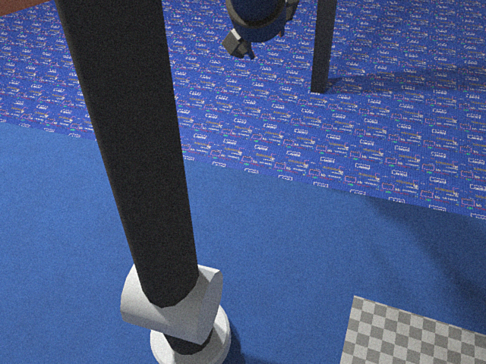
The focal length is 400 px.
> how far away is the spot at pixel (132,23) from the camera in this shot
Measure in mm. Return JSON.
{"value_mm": 251}
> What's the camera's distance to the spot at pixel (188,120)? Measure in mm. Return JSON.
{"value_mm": 2032}
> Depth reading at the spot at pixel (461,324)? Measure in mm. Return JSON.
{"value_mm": 600}
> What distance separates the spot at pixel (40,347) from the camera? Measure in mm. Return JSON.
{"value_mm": 615}
